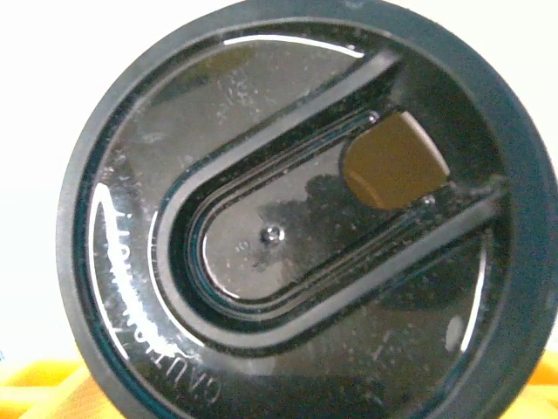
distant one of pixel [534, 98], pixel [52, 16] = pixel [52, 16]
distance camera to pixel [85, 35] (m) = 0.196
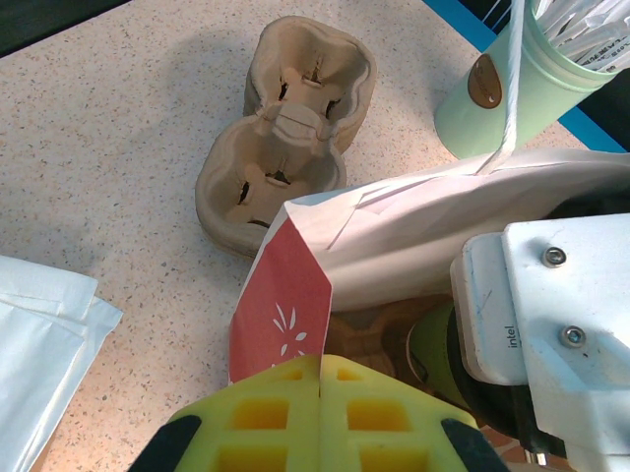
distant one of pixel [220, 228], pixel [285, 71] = pixel [285, 71]
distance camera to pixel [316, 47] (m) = 0.342
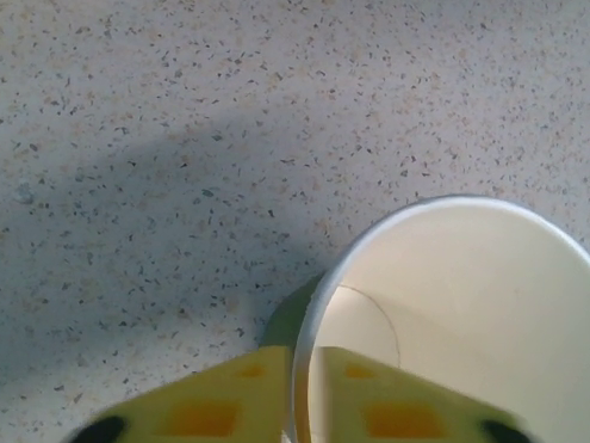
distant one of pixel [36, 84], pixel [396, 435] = pixel [36, 84]
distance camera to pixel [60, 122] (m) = 0.194
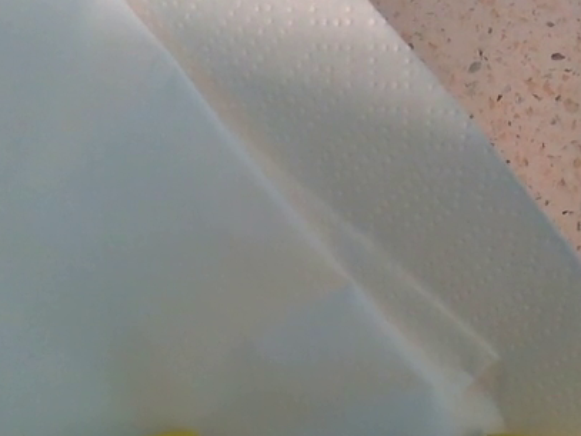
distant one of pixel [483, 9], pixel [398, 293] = pixel [483, 9]
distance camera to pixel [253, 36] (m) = 0.086
